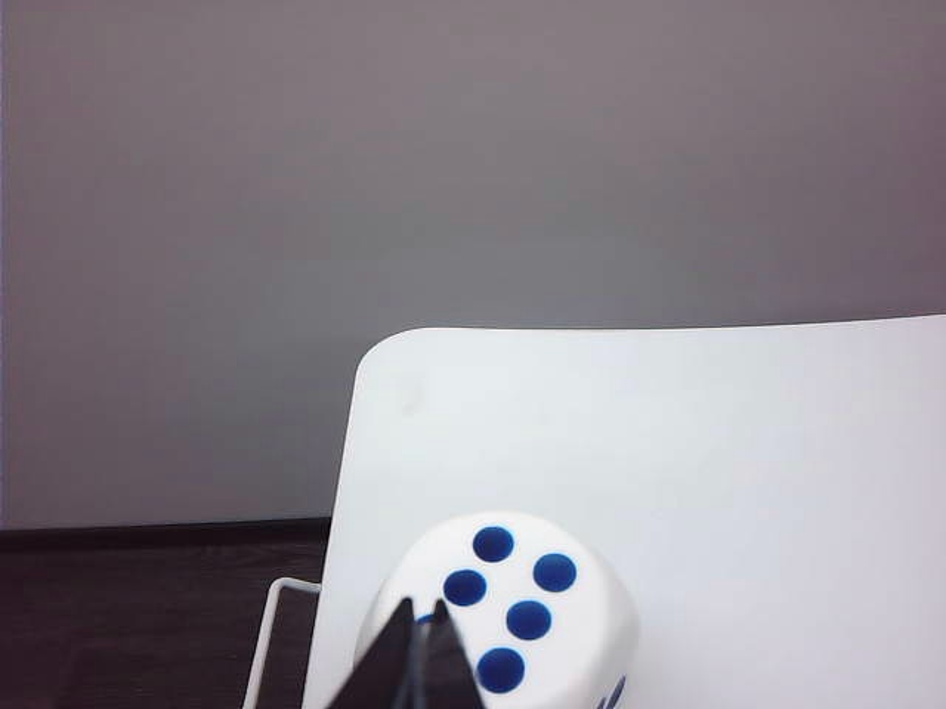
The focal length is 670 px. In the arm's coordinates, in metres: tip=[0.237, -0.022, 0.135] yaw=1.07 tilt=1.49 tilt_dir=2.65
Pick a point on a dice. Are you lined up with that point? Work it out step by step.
Dice: pixel (510, 612)
Where the gripper would land if lowered straight down: below the image
Offset right in the image ≈ 0.009 m
Offset up in the image ≈ 0.080 m
Image right, in the arm's axes = (cos(yaw), sin(yaw)) = (cos(1.07), sin(1.07)) = (0.480, 0.877)
Image up, in the arm's axes = (-sin(yaw), cos(yaw)) = (-0.877, 0.480)
Move = offset right × image right + offset up × image up = 0.009 × (0.480, 0.877) + 0.080 × (-0.877, 0.480) = (-0.066, 0.046) m
Goal = tip + move = (0.237, -0.022) + (-0.066, 0.046) = (0.171, 0.024) m
Length of the move = √((-0.066)² + 0.046²) = 0.080 m
Lined up (within 0.02 m)? 0.080 ≥ 0.02, so no
